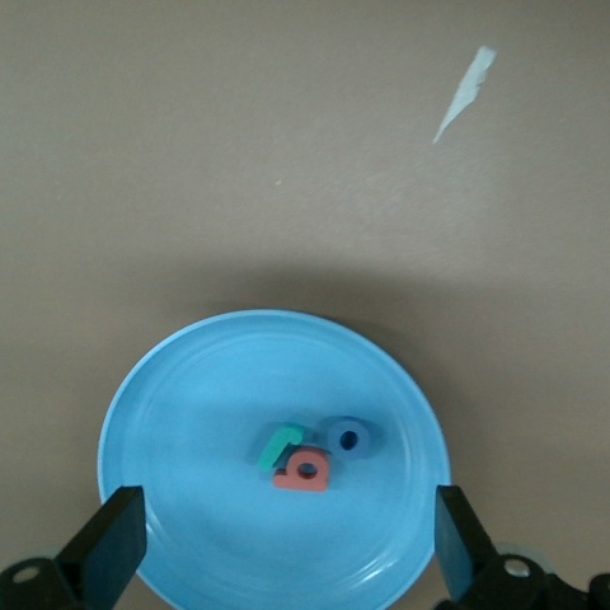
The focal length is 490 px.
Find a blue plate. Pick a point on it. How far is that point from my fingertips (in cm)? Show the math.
Where the fingertips would meet: pixel (292, 496), depth ≈ 16.4 cm
Blue plate: pixel (235, 540), depth ≈ 30.2 cm
Forward = object depth - fingertip depth = 30.2 - 16.4 = 13.8 cm
Right of the fingertips ≈ -4.3 cm
Down from the fingertips ≈ 7.9 cm
Straight-line distance = √(forward² + right² + down²) = √(13.8² + (-4.3)² + 7.9²) = 16.5 cm
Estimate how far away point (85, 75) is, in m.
0.274
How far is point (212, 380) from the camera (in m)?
0.288
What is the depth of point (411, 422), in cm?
27.6
